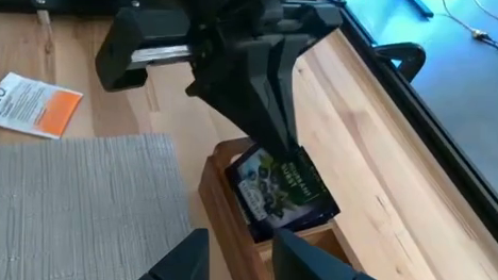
if the gripper shifts left, is it moving toward the black tea sachet @ (284,191)? -> Nope
Tell me the move, in the camera's own directions (left/right, up/down, forward/back), that brings the wooden box @ (234,230) to where the black tea sachet @ (284,191) is. Answer in centimetres. A rough figure will do. Use signs: + is right and up and forward. -> (4, 3, 1)
